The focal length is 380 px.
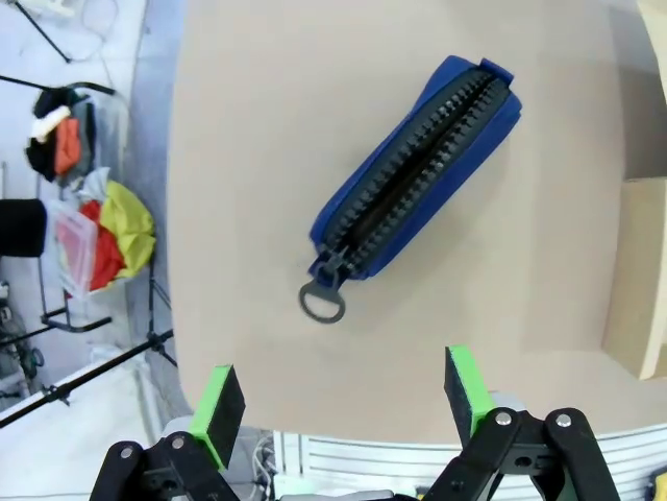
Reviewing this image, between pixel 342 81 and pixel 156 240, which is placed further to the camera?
pixel 156 240

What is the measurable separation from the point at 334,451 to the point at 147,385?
134.2 centimetres

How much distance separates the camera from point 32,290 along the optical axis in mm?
1560

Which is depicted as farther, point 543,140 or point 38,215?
point 38,215

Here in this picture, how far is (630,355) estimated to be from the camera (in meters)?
0.28

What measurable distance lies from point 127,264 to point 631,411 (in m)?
1.41

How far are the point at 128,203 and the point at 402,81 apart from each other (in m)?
1.20

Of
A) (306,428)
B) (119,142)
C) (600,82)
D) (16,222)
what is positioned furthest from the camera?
(119,142)

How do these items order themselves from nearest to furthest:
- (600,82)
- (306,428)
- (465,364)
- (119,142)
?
1. (465,364)
2. (600,82)
3. (306,428)
4. (119,142)

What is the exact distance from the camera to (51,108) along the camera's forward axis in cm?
117.2

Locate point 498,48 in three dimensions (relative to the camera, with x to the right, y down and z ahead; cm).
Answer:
(16.4, -20.7, 31.3)

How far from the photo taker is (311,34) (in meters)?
0.34

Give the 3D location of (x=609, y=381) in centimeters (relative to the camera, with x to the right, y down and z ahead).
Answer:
(31.6, 14.4, 33.7)

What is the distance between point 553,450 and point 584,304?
32.4 cm

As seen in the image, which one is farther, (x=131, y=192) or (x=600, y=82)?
(x=131, y=192)

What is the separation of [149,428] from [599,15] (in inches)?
78.38

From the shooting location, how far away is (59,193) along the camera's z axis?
4.288 ft

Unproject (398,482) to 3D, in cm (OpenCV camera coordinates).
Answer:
(10.5, 37.4, 54.1)

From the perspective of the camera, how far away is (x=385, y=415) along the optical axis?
0.39m

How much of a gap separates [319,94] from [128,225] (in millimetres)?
1085

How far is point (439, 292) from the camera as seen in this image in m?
0.36

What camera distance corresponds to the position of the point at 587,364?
1.115 feet

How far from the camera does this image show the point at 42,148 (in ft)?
3.79
